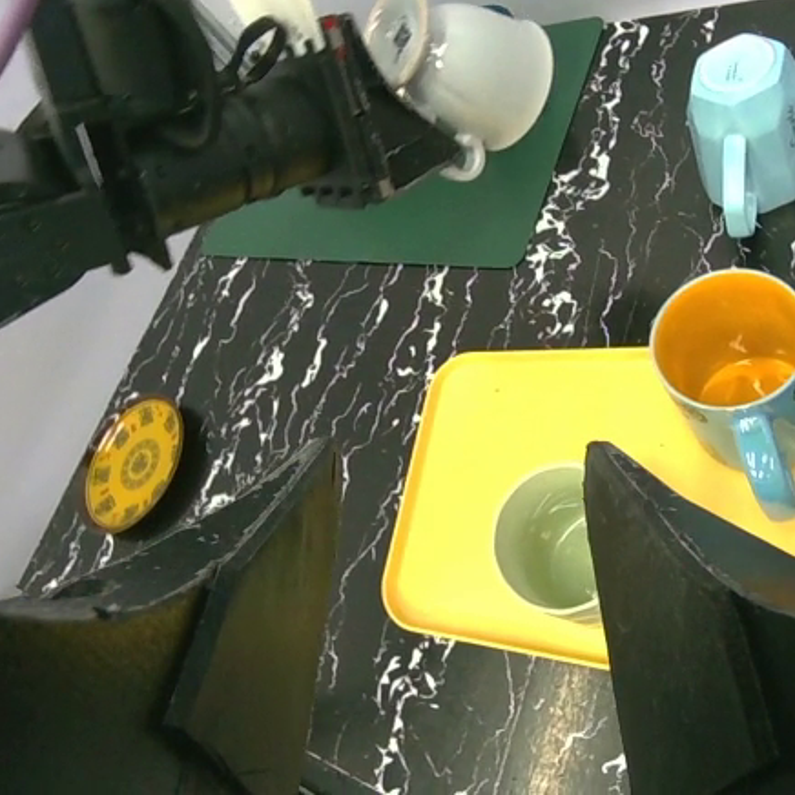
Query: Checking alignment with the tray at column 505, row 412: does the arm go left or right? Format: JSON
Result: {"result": "right"}
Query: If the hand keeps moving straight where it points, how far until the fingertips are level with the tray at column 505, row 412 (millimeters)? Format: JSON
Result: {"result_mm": 252}
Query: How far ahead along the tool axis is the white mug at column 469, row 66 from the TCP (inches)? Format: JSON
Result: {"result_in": 13.1}
